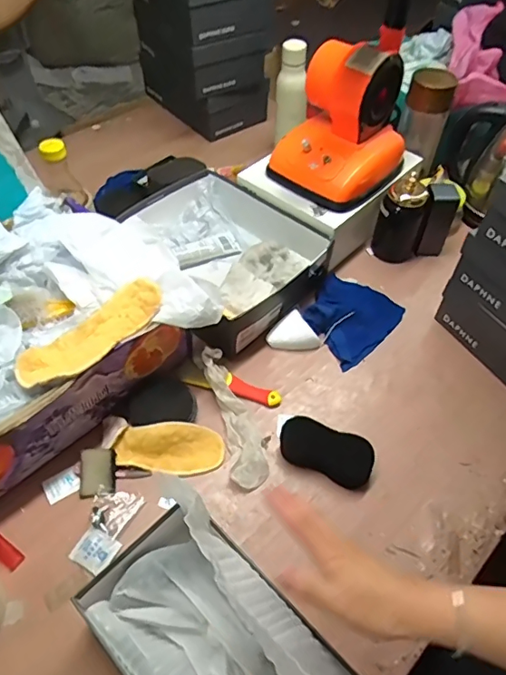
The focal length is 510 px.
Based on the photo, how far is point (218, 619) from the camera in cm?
49.8

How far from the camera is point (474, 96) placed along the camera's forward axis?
3.257 ft

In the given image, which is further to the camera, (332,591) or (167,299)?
(167,299)

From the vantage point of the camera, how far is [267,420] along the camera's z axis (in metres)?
0.74

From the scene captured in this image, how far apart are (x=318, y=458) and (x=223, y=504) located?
0.14m

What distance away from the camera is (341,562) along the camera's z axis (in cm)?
41.8

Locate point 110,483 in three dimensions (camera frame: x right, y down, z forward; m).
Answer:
(-0.188, 0.191, 0.666)

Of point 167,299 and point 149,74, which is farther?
point 149,74

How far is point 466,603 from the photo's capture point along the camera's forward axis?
0.39 meters

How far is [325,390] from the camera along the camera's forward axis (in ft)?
2.55

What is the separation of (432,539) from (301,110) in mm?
855

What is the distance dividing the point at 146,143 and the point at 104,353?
0.78 m

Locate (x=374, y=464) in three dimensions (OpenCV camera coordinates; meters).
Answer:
(0.170, 0.178, 0.706)

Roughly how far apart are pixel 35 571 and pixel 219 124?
0.95 meters

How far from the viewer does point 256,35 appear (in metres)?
1.04

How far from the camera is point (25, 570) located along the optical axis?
0.60m

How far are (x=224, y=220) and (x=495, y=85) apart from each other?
0.57 m

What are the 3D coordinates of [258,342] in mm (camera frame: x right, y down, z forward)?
(10, 8, 823)

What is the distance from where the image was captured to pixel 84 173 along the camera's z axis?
3.987 ft

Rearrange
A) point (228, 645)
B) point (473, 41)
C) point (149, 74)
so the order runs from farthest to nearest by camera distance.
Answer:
point (149, 74) → point (473, 41) → point (228, 645)

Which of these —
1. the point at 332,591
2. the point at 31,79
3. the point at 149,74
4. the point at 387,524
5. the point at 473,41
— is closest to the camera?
the point at 332,591

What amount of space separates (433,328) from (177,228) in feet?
1.60

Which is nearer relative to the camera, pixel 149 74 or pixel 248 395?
pixel 248 395
